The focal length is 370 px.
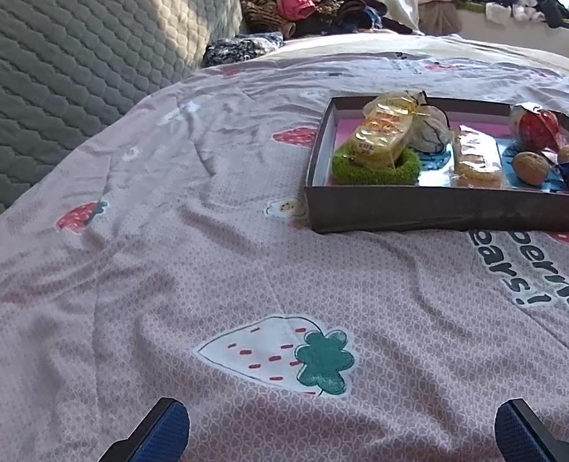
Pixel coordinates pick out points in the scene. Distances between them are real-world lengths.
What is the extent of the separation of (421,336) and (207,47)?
128.9 cm

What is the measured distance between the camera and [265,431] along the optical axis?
132mm

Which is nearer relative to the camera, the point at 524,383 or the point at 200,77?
the point at 524,383

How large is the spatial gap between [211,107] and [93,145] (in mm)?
193

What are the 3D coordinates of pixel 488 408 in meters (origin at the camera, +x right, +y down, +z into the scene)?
(0.083, 0.071, 0.120)

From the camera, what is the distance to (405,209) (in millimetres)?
243

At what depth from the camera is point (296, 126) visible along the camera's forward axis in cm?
44.3

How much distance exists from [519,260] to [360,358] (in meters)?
0.135

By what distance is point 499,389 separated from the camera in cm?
12.7

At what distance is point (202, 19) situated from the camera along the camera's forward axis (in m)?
1.144

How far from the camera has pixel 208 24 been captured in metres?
1.158

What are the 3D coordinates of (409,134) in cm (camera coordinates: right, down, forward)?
(10.6, -8.8, 30.2)

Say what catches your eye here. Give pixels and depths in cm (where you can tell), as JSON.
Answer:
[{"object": "pink strawberry-print sheet", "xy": [351, 304], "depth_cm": 19.1}, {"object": "green ring", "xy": [374, 166]}]

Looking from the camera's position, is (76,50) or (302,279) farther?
(76,50)

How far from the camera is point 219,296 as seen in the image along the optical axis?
0.688 ft

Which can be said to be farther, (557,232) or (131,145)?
(131,145)

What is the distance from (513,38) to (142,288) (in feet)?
9.885

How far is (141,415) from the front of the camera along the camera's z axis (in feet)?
0.480
